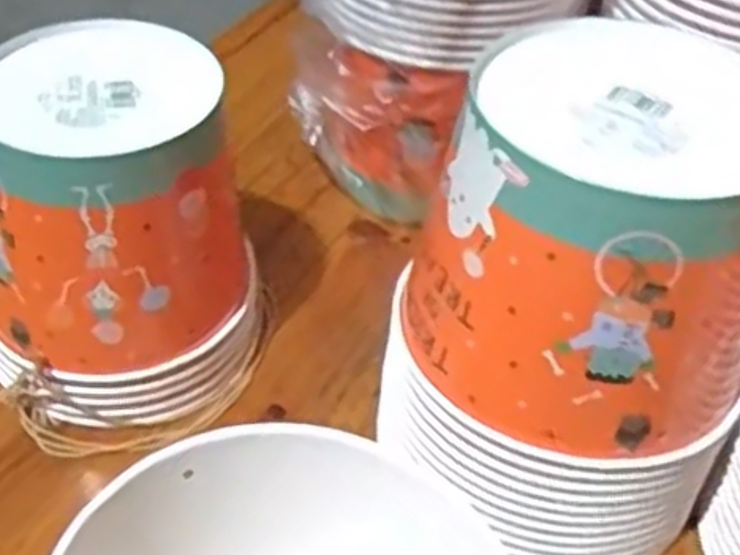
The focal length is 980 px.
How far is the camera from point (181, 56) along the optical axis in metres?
0.490

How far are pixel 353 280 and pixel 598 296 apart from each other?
0.885 ft

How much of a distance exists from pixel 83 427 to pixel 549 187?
0.998ft

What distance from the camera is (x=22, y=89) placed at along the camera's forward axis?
48.4cm

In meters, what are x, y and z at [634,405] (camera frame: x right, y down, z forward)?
(0.108, 0.052, 0.420)

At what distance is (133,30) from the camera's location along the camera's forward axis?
501mm

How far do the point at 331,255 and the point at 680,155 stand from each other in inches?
11.93

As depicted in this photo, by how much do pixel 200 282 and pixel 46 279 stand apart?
81 mm

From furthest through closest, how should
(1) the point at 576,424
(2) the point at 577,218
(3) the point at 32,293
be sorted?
(3) the point at 32,293, (1) the point at 576,424, (2) the point at 577,218

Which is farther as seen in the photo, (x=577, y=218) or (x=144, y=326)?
(x=144, y=326)

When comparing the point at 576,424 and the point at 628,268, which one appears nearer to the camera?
the point at 628,268

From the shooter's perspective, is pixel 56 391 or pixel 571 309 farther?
pixel 56 391

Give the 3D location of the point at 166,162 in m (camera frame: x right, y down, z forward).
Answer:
(-0.096, -0.055, 0.456)

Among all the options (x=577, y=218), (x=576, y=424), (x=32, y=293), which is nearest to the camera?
(x=577, y=218)

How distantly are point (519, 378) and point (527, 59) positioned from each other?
0.457 ft

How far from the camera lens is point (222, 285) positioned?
20.98 inches

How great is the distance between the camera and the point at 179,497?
0.365 metres

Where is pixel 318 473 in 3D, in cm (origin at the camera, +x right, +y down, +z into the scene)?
(-2.0, 7.4, 37.3)

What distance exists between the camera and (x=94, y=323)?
0.486 metres

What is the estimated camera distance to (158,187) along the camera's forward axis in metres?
0.461

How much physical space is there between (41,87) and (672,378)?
0.329 m

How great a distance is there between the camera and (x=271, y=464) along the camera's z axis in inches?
14.74

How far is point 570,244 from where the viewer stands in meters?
0.379
